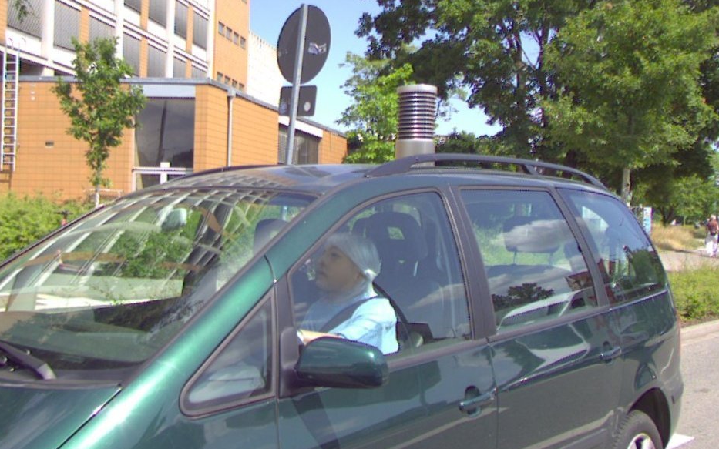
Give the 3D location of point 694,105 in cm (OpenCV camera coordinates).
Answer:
(1153, -408, 2960)

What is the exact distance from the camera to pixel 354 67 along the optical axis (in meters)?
74.7

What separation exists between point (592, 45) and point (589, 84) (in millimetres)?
567

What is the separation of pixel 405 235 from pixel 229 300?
4.08ft

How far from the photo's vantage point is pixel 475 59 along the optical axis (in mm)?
35239

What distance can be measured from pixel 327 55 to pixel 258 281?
99.6 inches

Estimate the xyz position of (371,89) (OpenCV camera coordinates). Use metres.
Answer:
(0.27, -3.81, 22.92)

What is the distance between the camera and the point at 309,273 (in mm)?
3585

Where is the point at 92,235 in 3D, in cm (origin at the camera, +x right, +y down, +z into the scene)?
(-112, 5, 306)

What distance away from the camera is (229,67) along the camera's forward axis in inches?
2265

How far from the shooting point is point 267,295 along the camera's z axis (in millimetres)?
3803

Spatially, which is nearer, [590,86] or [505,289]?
[505,289]

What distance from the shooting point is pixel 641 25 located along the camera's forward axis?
38.3ft

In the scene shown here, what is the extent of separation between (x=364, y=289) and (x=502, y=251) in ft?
5.13

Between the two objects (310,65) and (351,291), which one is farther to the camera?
(310,65)

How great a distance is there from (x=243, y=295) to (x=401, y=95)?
615 inches

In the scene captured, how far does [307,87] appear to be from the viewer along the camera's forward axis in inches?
235

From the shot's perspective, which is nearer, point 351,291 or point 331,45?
point 351,291

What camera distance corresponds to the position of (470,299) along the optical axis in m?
4.02

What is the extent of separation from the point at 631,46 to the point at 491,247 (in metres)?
10.2

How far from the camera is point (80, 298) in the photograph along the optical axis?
10.4 feet

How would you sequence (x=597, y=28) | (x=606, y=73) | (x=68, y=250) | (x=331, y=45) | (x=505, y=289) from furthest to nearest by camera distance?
(x=597, y=28), (x=606, y=73), (x=331, y=45), (x=505, y=289), (x=68, y=250)

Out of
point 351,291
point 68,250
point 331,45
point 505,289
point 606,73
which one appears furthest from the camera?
point 606,73
